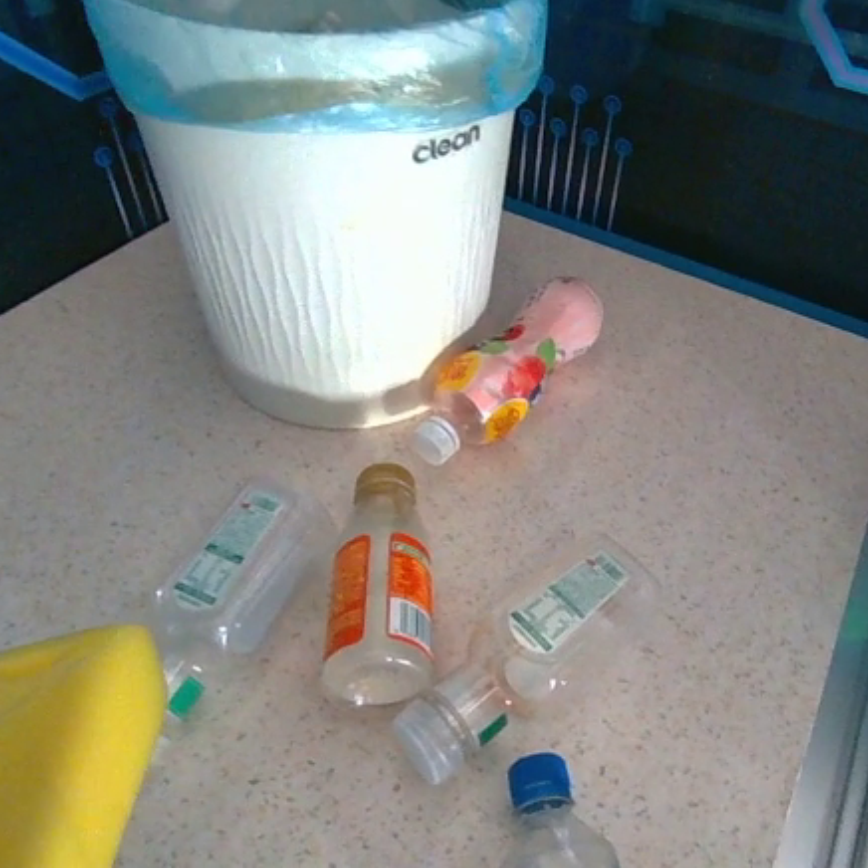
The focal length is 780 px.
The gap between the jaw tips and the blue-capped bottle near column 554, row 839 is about thirty-two centimetres.
